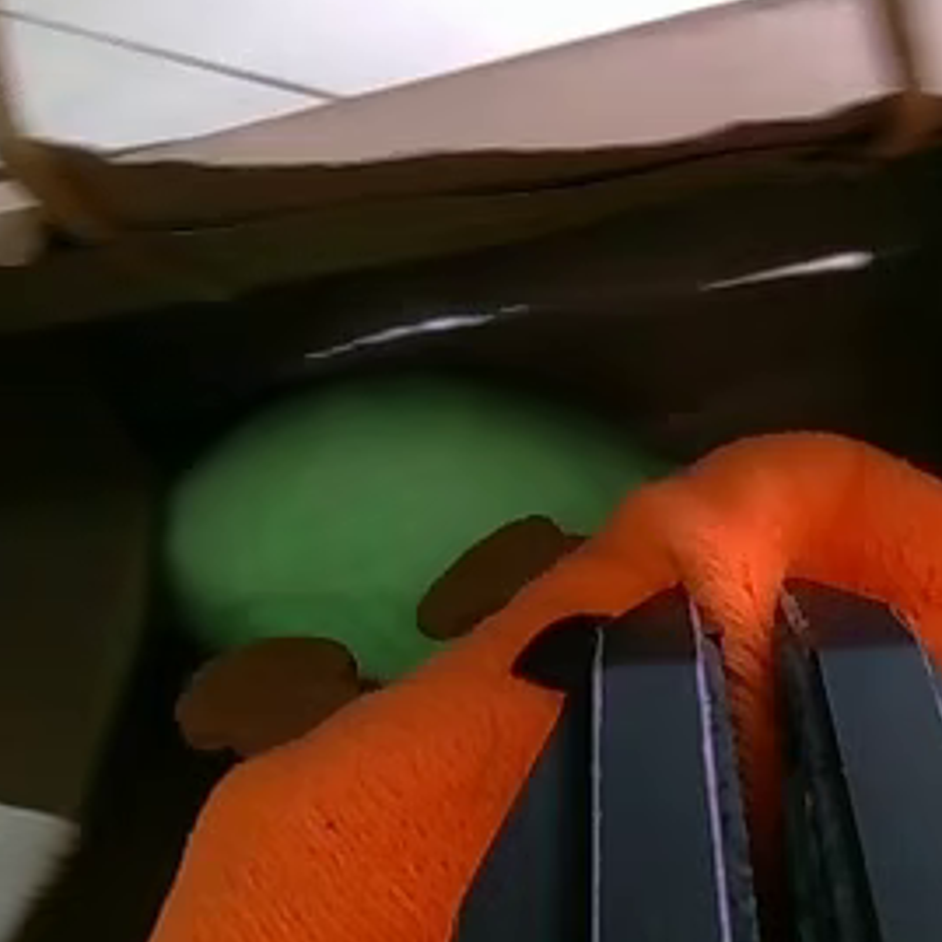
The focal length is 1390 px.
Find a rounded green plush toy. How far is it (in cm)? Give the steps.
Pixel: (316, 523)
Edges: (203, 640), (524, 396)
Size in the image = √((524 - 203)² + (640 - 396)²) = 403 px
Real size ≈ 5.4 cm
Distance from the camera = focal length · real size / size in the image = 1390 · 5.4 / 403 = 18.6 cm
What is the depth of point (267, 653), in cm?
17.2
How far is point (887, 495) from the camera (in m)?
0.120
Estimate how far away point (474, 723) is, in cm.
10.2
